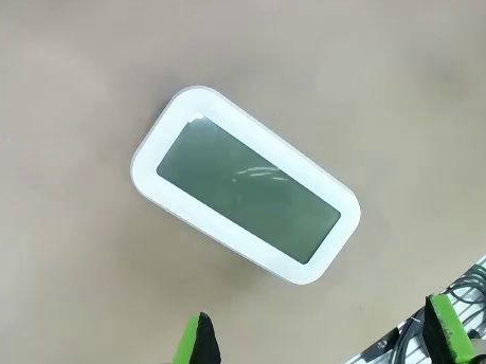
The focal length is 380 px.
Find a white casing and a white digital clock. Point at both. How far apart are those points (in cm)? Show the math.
White casing: pixel (194, 103), depth ≈ 19.5 cm
White digital clock: pixel (208, 163), depth ≈ 20.6 cm
Offset in the image plane ≈ 3.2 cm
Depth offset = 20.6 - 19.5 = 1.1 cm
Total distance = sqrt(offset in the image plane^2 + depth offset^2) = sqrt(3.2^2 + 1.1^2) = 3.4 cm
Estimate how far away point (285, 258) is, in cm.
23.4
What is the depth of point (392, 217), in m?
0.31
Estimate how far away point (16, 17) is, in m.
0.18
